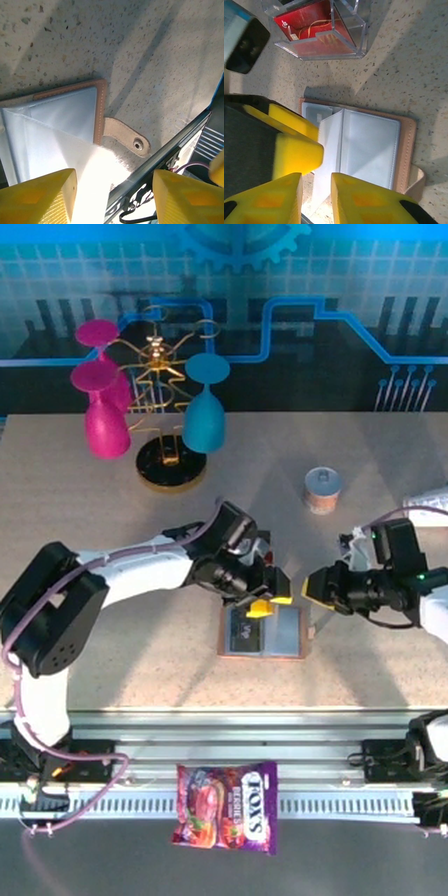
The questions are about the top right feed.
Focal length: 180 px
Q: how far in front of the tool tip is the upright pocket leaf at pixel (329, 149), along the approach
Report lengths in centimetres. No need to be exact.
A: ~9 cm
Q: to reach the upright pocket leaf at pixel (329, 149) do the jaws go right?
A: yep
